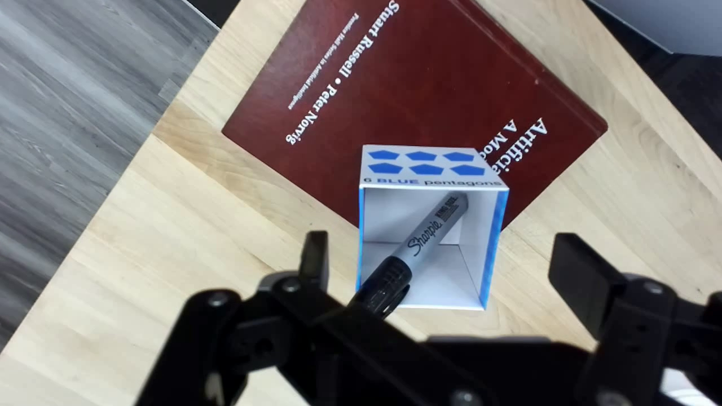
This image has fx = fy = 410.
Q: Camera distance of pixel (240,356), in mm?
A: 112
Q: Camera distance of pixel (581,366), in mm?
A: 87
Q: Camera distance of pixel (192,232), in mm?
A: 411
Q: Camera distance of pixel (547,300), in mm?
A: 433
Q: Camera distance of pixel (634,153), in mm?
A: 372
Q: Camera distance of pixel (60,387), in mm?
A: 494
